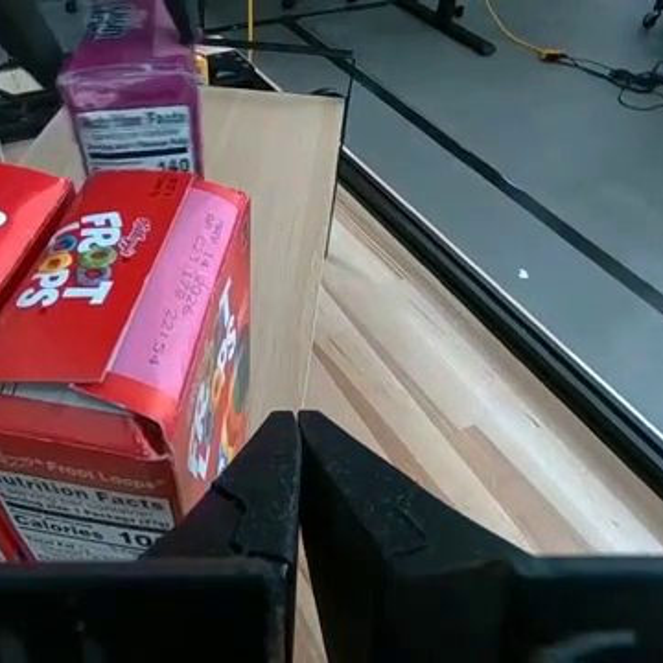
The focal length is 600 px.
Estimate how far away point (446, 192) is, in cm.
217.0
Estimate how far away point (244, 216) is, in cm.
13.7
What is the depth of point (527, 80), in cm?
281.1
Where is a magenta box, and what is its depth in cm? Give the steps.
Pixel: (129, 74)
Edges: (59, 87), (197, 87)
Apparent size = 197 − 59 = 138 px
Physical size ≈ 4.4 cm
Depth = focal length × physical size ÷ apparent size = 600 × 4.4 ÷ 138 = 19.1 cm
